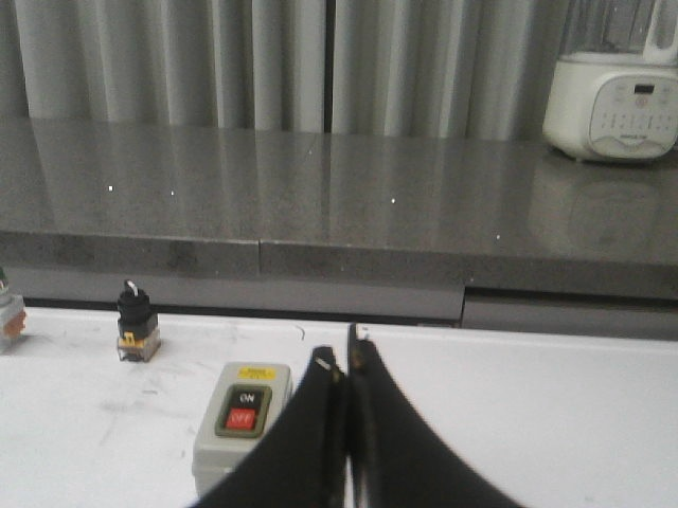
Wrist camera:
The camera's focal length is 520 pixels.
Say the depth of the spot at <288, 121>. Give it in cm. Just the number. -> 115.6
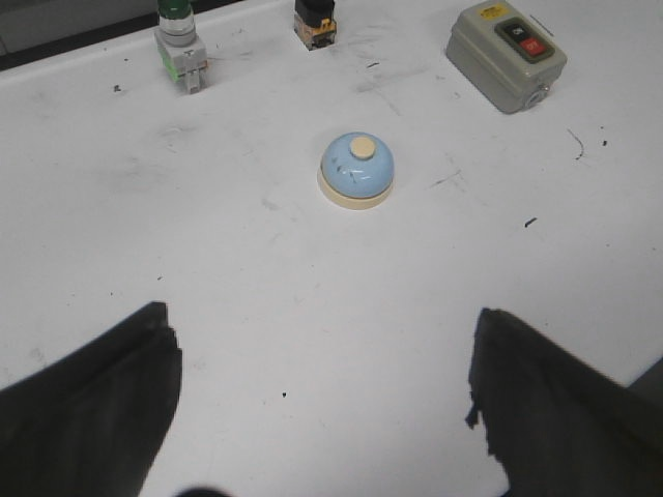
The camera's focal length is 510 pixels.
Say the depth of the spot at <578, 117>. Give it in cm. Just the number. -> 49.7
